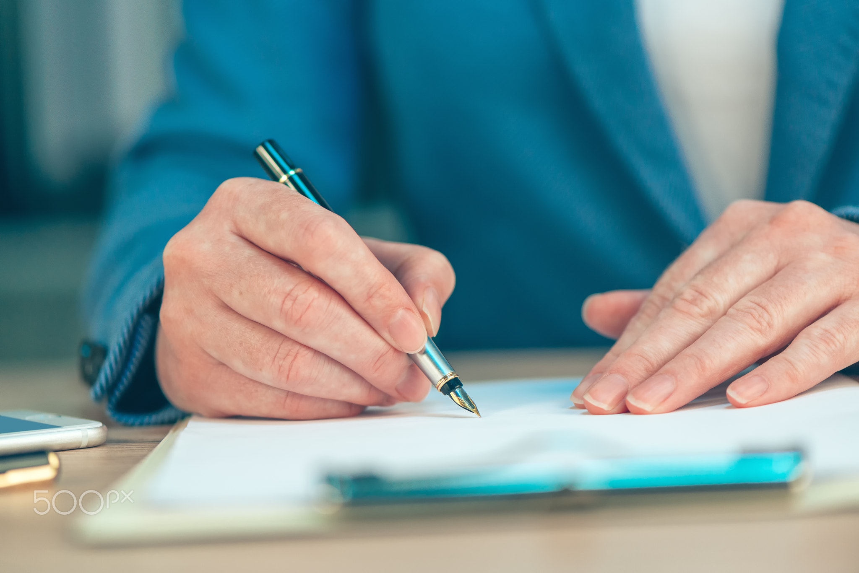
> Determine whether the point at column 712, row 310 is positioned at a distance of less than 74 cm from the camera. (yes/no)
Yes
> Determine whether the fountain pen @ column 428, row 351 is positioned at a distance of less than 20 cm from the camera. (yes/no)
No
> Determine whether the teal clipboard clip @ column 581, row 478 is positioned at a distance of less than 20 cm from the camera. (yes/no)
No
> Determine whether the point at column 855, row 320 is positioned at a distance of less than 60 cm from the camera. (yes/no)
Yes
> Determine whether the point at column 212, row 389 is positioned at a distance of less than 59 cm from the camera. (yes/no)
Yes
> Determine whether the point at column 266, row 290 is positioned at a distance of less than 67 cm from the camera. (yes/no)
Yes
